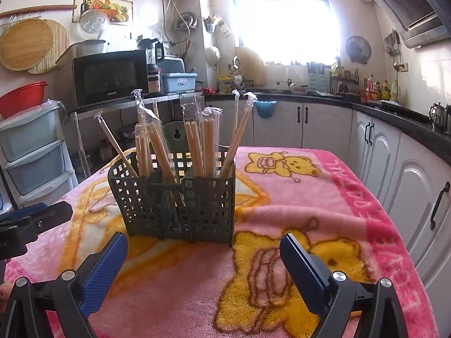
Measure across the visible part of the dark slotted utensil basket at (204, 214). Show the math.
Actual size ≈ 17.7 cm
Opposite edges: (167, 237), (178, 121)
Size in pixels = sqrt((178 - 167)^2 + (237 - 121)^2) = 117 px
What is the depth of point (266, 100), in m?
1.36
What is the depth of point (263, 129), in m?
1.49
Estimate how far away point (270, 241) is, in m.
0.26
